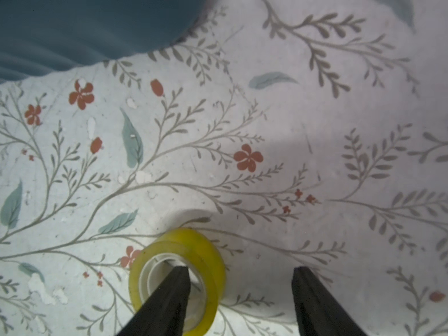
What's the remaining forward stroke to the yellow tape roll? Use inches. 0.2
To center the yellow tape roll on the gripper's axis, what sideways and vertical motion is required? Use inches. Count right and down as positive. -1.1, -0.5
